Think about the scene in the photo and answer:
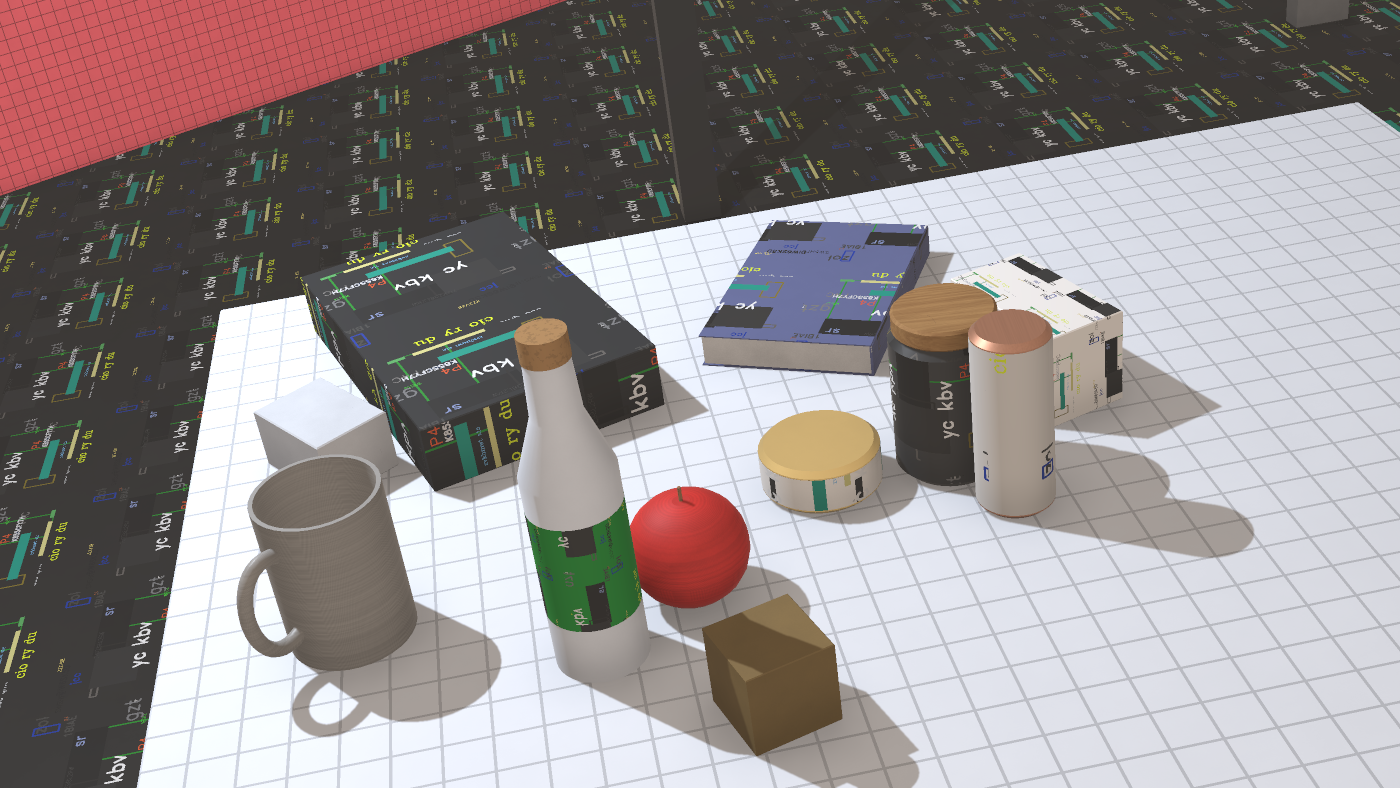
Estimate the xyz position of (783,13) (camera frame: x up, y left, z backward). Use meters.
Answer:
(0.974, -0.214, -4.419)

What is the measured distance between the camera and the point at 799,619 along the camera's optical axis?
0.995m

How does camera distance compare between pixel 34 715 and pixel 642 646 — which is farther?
pixel 34 715

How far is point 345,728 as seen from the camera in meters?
1.050

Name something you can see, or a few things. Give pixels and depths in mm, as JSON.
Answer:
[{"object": "can", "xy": [1013, 412], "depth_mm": 1099}, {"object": "block", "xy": [324, 427], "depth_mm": 1265}]

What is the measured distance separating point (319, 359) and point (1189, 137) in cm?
82.5

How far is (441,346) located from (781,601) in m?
0.439

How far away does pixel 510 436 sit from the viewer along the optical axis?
1271 mm

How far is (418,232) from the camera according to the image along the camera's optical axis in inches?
139.82

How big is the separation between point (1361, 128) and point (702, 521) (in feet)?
2.831

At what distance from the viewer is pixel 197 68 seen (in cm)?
418.5

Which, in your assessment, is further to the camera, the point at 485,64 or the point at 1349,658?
the point at 485,64

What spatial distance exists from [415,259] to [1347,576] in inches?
31.43

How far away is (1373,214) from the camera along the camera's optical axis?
144.6 cm

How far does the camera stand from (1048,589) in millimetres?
1080

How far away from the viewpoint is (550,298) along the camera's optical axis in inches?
54.45

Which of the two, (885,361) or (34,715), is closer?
(885,361)

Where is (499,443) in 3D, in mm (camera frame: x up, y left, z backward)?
(-36, 147, -1269)
